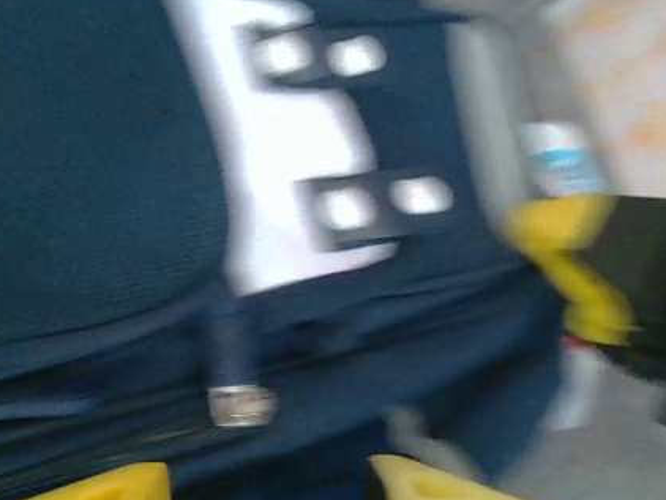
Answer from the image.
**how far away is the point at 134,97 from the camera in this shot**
roughly 0.160 m

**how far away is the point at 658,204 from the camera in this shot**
roughly 0.271 m

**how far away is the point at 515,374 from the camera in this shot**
roughly 0.259 m

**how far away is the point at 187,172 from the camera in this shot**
roughly 0.162 m

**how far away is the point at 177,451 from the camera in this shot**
roughly 0.150 m

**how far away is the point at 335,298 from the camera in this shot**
roughly 0.196 m

